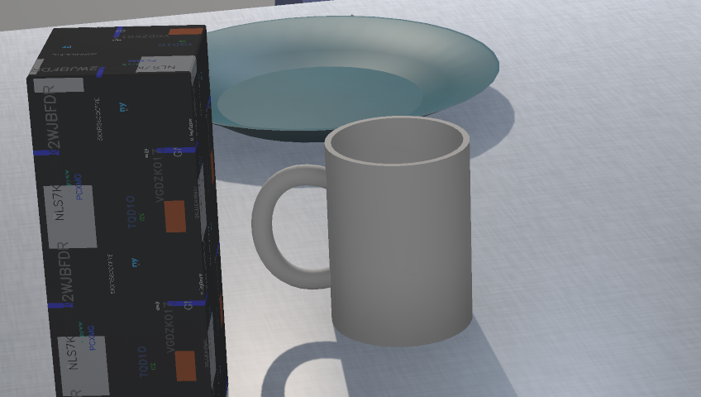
Operator: Not the pixel distance, the real one: how far is the box located at (x=129, y=212) from the mug located at (x=386, y=229)? No need to be exact.
Robot: roughly 0.16 m
Operator: I'd like the distance from the camera to the mug located at (x=386, y=229). No need to be exact.
Robot: roughly 1.02 m
Operator: Estimate the camera's range to the plate located at (x=338, y=74). No need to be exact.
Robot: roughly 1.41 m
Operator: What distance is the box located at (x=129, y=212) from the camera at? No need to be exact.
Robot: roughly 0.91 m
Operator: Tell me the distance from the viewpoint to the point at (x=21, y=236). No need to be exact.
Robot: roughly 1.19 m
Operator: which of the point at (x=412, y=66) and the point at (x=347, y=318) does the camera see from farther away
Robot: the point at (x=412, y=66)
Operator: Where along the depth axis is the point at (x=490, y=59), counting from the camera? No need to be exact.
Robot: roughly 1.37 m
